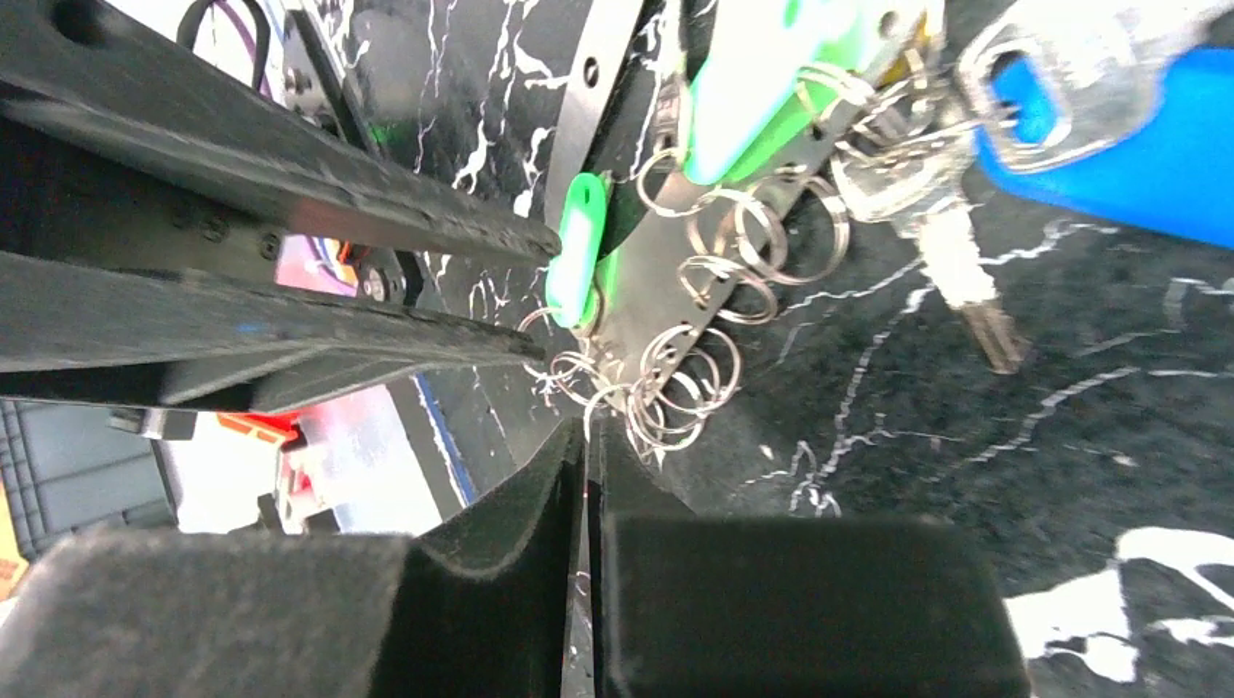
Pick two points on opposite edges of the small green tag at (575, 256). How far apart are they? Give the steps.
True span ≈ 4.6 cm
Endpoints: (568, 327), (585, 174)
Span in pixels = sqrt((585 - 568)^2 + (327 - 174)^2) = 154 px
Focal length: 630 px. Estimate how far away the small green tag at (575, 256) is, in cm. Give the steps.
Depth = focal length * true span / span in pixels = 630 * 4.6 / 154 = 18.8 cm
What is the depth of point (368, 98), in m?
0.309
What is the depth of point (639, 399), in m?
0.190
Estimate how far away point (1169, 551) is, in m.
0.095
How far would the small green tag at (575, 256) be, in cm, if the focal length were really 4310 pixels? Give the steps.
Depth = focal length * true span / span in pixels = 4310 * 4.6 / 154 = 128.7 cm
